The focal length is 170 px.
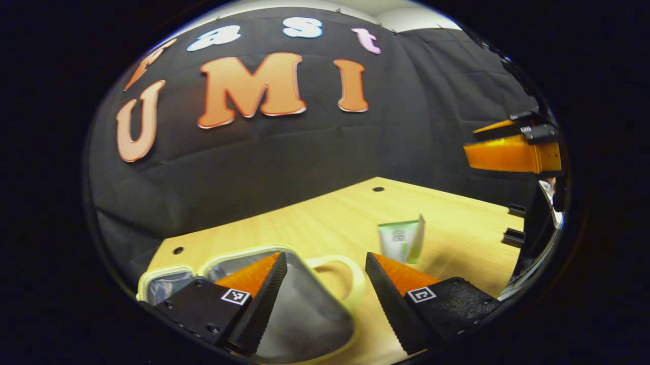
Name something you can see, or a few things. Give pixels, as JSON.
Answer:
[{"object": "pale yellow suitcase", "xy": [304, 314]}]

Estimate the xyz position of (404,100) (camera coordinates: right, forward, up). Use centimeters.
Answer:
(39.4, 63.1, 47.7)

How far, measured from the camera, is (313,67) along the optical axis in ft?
1.610

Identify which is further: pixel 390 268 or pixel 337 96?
pixel 337 96

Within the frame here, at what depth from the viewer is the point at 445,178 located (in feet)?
2.372

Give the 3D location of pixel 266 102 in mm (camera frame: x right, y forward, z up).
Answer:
(-200, 464, 322)

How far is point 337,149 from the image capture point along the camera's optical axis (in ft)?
2.189

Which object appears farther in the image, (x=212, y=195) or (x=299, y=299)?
(x=212, y=195)

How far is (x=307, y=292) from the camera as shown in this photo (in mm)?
208

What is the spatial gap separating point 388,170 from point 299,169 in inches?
17.00

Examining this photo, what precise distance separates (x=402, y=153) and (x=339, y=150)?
1.041 ft

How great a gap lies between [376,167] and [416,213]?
0.373 m

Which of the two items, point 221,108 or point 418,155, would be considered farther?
point 418,155

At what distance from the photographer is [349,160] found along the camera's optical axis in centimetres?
71.5

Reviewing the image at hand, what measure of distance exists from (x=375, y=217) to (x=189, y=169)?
641mm

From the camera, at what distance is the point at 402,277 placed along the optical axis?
0.084 m

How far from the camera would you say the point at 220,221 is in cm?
51.7

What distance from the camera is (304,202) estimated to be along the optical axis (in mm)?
648
